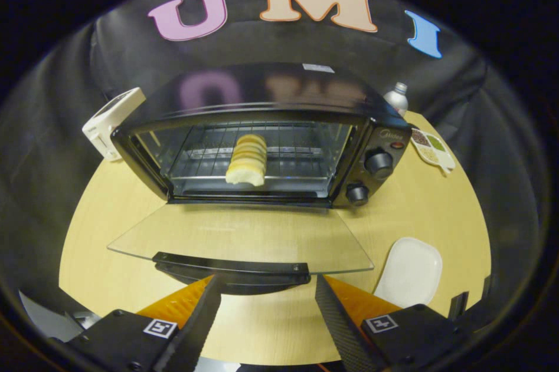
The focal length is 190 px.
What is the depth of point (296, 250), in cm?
28.5
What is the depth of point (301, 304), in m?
0.231
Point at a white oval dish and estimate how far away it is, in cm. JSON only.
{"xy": [411, 271], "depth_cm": 23.8}
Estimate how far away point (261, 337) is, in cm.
20.3
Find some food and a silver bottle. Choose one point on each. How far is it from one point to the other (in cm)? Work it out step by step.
Food: pixel (247, 160), depth ≈ 23.9 cm
Silver bottle: pixel (397, 96), depth ≈ 27.8 cm
Offset in the image plane ≈ 36.5 cm
Depth offset = 27.8 - 23.9 = 3.9 cm
Total distance = √(offset in the image plane² + depth offset²) = √(36.5² + 3.9²) = 36.7 cm
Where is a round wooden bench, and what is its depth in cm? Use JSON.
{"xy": [121, 267], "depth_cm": 26.1}
